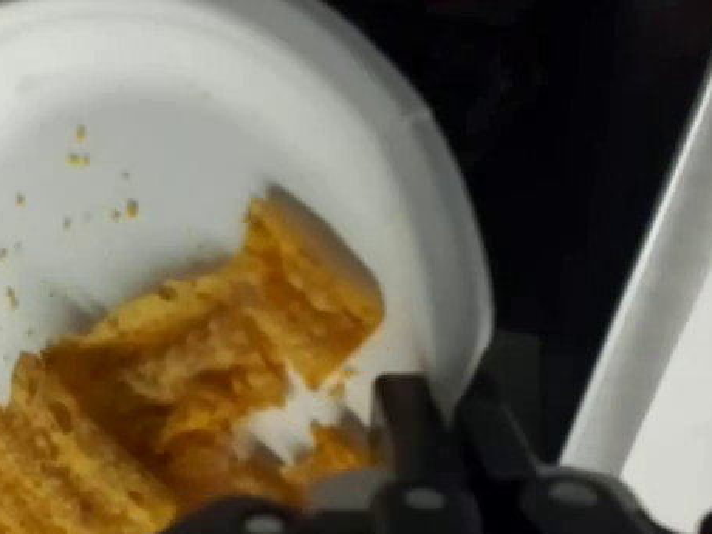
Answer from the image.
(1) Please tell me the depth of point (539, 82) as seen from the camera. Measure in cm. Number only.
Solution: 28.1
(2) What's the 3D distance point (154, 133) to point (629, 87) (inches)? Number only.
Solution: 5.4
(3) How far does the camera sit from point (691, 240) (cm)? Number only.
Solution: 29.5
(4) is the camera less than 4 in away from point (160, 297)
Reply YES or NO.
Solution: NO.
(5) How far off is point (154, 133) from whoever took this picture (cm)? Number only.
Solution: 18.1
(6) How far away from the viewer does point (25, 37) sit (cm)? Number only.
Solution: 17.6
